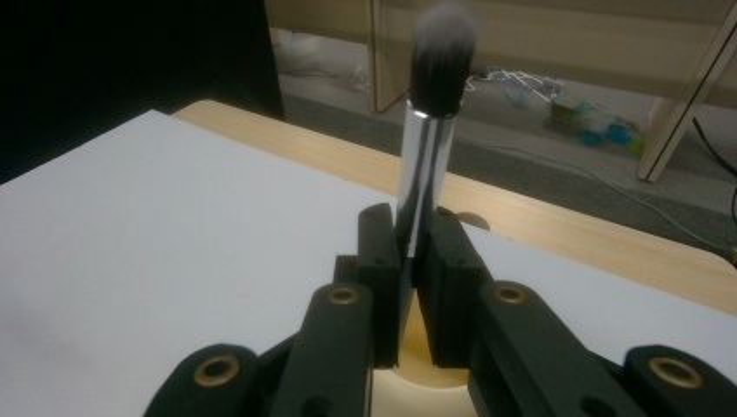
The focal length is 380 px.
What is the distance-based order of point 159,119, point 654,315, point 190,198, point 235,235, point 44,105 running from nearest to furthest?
point 654,315, point 235,235, point 190,198, point 159,119, point 44,105

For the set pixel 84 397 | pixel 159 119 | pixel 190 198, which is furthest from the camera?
pixel 159 119

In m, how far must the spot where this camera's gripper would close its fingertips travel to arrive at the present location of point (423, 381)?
0.210

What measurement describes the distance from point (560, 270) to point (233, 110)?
22.27 inches

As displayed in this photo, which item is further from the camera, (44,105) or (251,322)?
(44,105)

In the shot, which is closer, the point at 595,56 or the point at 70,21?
the point at 70,21

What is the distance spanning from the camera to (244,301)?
0.346 m

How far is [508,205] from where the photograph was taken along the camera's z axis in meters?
0.453

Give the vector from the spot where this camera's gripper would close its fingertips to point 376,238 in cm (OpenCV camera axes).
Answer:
(-0.7, 0.0, -2.6)

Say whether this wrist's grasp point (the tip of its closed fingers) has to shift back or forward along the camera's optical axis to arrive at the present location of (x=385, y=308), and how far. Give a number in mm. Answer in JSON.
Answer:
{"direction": "back", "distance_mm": 35}

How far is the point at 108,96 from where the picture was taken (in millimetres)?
956

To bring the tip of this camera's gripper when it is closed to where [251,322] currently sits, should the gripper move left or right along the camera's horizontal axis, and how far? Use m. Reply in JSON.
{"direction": "left", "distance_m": 0.111}

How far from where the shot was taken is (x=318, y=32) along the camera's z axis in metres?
1.852

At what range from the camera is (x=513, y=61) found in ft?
5.089

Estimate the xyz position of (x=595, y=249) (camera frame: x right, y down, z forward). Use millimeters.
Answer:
(241, 44, 398)

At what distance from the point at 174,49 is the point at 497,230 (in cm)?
108.1

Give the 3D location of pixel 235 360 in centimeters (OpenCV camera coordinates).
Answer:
(-2.1, 2.4, 5.8)

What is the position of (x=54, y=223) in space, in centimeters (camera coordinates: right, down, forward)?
(-36.2, 1.7, 43.3)

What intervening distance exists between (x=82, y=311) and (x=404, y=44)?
1.634 metres

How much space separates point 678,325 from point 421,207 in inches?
13.89

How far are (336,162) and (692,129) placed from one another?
2.065 meters

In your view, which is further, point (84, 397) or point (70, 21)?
point (70, 21)

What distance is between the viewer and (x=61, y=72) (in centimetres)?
85.0

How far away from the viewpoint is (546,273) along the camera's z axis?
35.6 centimetres

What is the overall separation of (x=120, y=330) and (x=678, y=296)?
51.1 centimetres

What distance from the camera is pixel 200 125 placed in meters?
0.624

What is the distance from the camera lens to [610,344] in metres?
0.301
